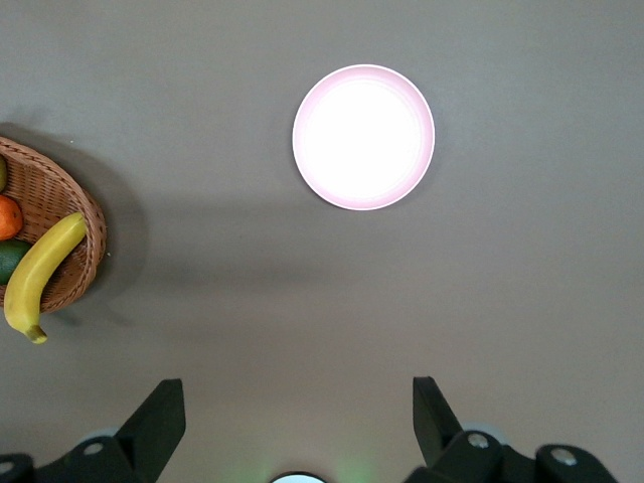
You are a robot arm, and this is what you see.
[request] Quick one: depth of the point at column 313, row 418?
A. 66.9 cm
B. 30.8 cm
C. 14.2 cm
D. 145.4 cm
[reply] A. 66.9 cm
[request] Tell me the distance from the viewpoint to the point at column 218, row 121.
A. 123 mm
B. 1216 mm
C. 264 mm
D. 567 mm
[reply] D. 567 mm
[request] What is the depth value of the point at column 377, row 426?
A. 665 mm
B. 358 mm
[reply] A. 665 mm
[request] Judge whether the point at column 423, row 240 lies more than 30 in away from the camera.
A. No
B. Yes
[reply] A. No
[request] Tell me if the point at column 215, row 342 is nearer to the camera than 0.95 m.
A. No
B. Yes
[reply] B. Yes
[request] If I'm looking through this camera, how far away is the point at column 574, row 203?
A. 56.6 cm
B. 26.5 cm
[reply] A. 56.6 cm
